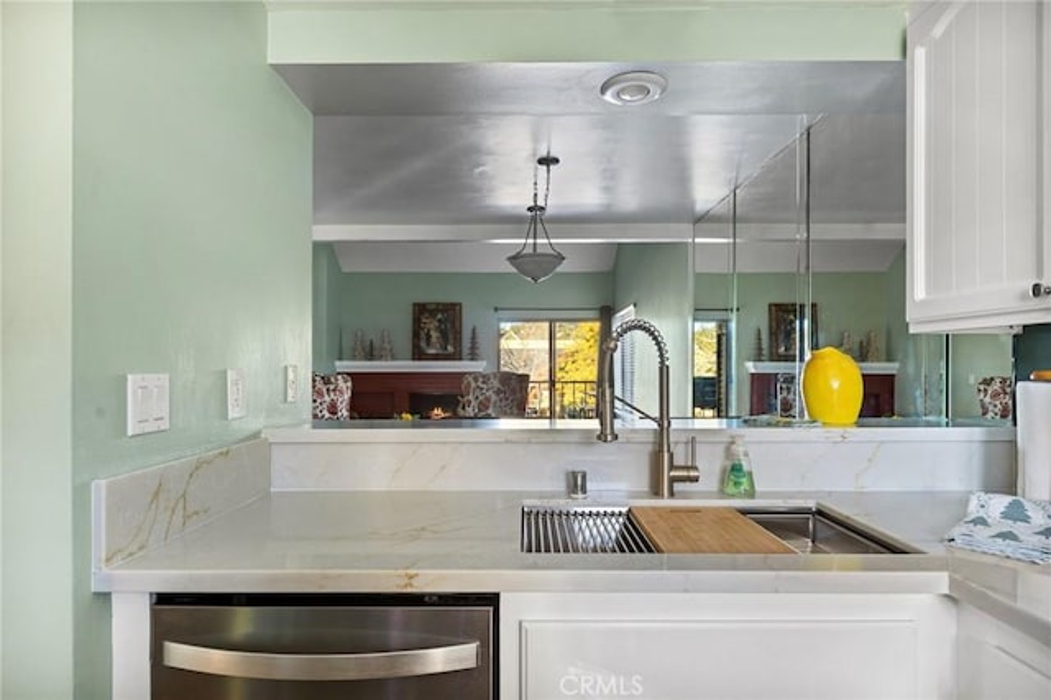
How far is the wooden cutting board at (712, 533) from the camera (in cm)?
128.5
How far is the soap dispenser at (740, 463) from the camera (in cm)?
155.4
